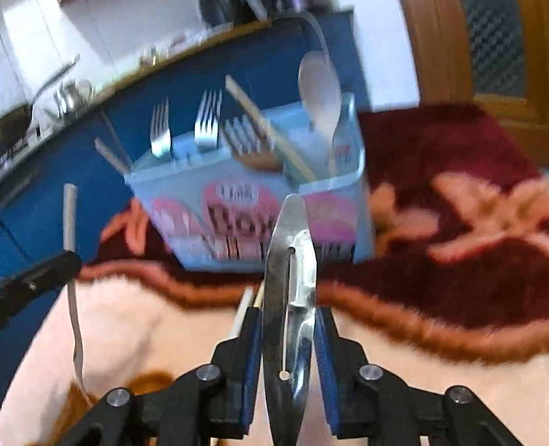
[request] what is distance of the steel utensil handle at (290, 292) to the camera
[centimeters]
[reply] 12.0 centimeters
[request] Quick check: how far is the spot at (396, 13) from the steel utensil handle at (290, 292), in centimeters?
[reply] 148.2 centimeters
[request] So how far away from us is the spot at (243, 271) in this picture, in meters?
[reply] 0.252 meters
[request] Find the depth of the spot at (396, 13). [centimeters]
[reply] 105.9 centimeters
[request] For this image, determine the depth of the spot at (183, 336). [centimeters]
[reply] 21.4 centimeters
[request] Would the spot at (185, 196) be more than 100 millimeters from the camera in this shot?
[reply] yep
